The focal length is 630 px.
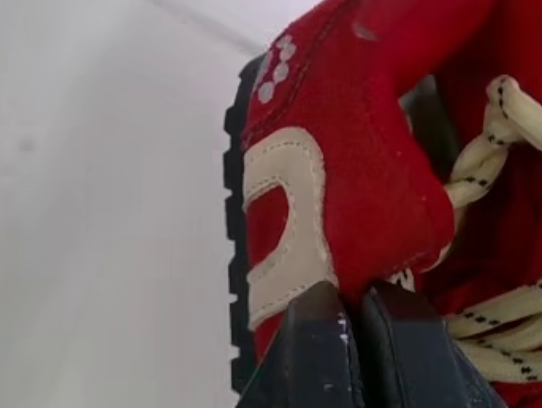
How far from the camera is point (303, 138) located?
110 mm

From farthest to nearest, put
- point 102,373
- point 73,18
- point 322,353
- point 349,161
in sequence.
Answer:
point 73,18 > point 102,373 > point 349,161 > point 322,353

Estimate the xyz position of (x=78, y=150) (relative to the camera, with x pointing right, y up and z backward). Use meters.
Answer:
(-0.067, 0.019, -0.226)

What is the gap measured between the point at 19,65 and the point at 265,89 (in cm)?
15.0

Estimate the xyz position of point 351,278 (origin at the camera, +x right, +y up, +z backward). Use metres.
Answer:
(0.013, -0.012, -0.099)

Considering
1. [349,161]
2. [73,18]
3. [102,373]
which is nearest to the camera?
[349,161]

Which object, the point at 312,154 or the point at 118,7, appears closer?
the point at 312,154

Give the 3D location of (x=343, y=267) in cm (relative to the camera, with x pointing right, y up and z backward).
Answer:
(1.2, -1.0, -9.9)

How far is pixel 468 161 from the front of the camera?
11.5cm

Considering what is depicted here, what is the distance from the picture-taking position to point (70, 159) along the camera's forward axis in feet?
0.731

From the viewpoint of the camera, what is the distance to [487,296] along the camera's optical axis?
11.2 cm

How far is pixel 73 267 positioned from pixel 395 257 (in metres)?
0.135

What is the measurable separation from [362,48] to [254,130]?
0.087 ft

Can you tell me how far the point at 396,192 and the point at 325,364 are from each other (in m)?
0.036

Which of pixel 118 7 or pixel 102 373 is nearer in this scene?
pixel 102 373

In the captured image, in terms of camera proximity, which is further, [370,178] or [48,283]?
[48,283]

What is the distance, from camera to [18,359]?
18.7 cm

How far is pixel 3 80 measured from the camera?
0.234m

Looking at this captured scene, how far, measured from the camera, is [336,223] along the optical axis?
10.1cm

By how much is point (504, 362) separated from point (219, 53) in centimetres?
19.6

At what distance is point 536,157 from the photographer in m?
0.112

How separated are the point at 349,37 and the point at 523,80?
3.3 cm

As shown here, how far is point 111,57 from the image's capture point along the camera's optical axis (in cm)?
25.2
